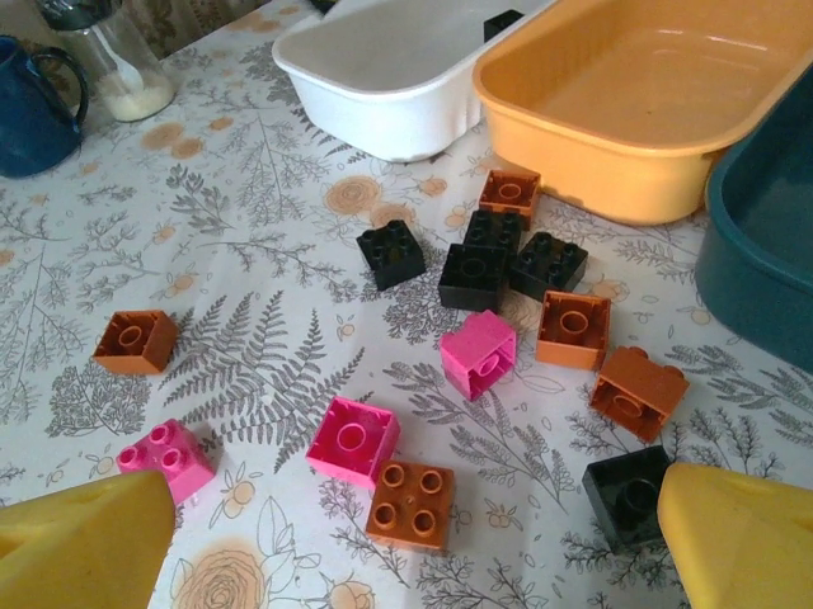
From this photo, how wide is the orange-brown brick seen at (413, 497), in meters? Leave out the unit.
0.031
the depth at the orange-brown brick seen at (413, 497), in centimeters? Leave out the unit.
20.3
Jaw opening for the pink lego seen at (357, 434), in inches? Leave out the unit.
1.4
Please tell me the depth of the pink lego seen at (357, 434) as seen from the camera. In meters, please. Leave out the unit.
0.225
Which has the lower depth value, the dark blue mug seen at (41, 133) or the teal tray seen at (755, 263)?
teal tray
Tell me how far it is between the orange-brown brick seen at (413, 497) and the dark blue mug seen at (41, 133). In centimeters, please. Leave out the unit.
44.2
